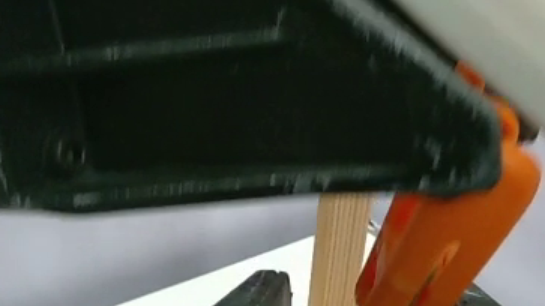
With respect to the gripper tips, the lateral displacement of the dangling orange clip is 1.4 cm to the right.
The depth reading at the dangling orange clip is 9.6 cm.
